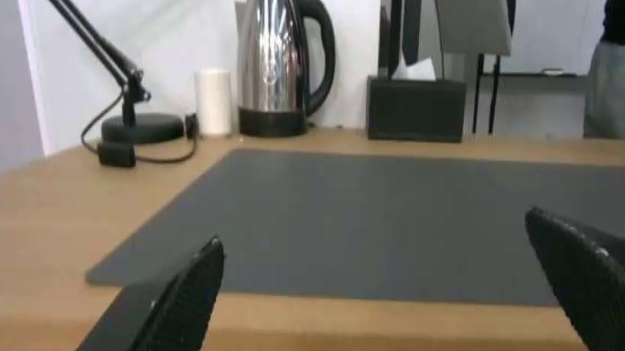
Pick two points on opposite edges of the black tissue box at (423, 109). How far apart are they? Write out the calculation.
Real size ≈ 19.9 cm
Endpoints: (367, 107), (463, 111)
Size in the image = √((463 - 367)² + (111 - 107)²) = 96 px
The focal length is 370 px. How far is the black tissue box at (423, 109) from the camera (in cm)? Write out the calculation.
Distance from the camera = focal length · real size / size in the image = 370 · 19.9 / 96 = 76.7 cm
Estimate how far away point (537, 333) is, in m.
0.229
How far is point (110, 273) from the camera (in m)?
0.273
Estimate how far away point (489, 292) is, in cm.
26.9
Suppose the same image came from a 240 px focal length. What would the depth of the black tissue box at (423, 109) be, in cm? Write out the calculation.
Distance from the camera = focal length · real size / size in the image = 240 · 19.9 / 96 = 49.8 cm
